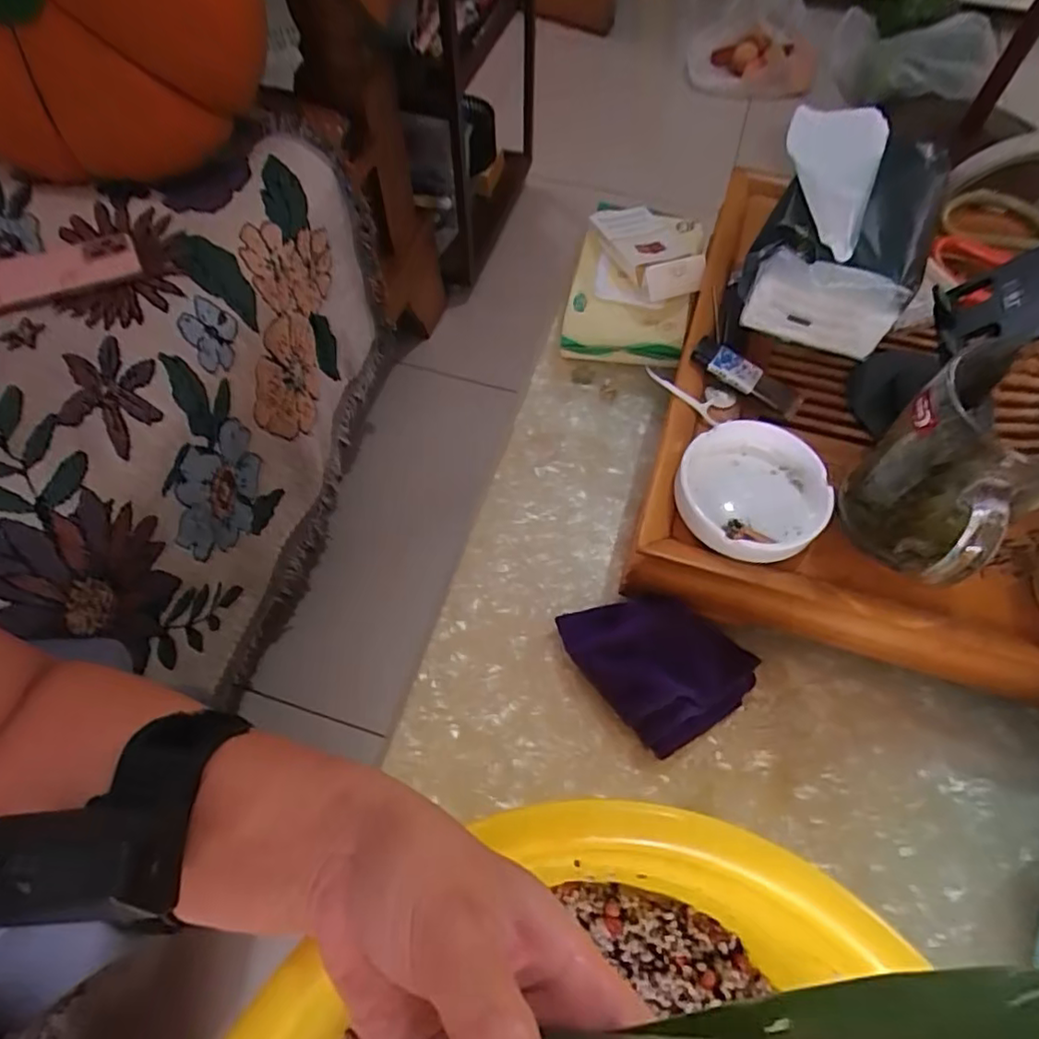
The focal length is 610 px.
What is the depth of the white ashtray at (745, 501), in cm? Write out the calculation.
Edges: (673, 495), (834, 495)
Actual span ≈ 9.8 cm
Span in the image = 834 − 673 = 161 px
Depth = focal length × actual span ÷ span in the image = 610 × 9.8 ÷ 161 = 37.1 cm
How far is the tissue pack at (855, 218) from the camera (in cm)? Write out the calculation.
Edges: (880, 111), (800, 345)
Actual span ≈ 16.0 cm
Span in the image = √((880 − 800)² + (345 − 111)²) = 247 px
Depth = focal length × actual span ÷ span in the image = 610 × 16.0 ÷ 247 = 39.5 cm
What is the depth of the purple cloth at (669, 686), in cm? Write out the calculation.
Edges: (564, 614), (681, 749)
Actual span ≈ 11.4 cm
Span in the image = √((681 − 564)² + (749 − 614)²) = 179 px
Depth = focal length × actual span ÷ span in the image = 610 × 11.4 ÷ 179 = 38.8 cm
